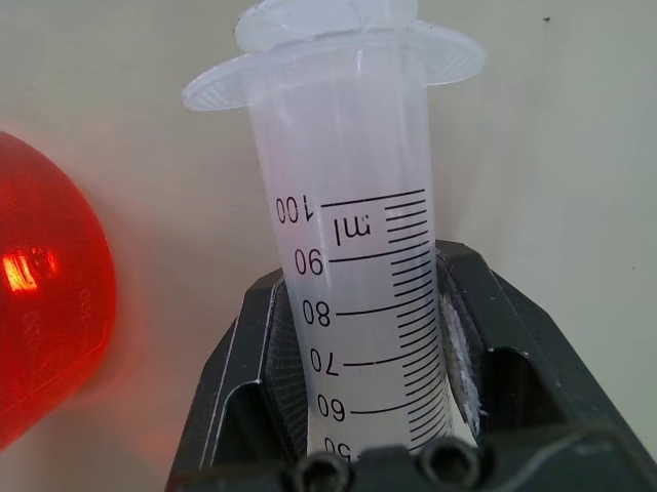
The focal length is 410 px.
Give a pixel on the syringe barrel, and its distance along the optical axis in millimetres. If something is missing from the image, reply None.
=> (354, 257), 71 mm
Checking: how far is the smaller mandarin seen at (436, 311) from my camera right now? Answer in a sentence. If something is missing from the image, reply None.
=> None
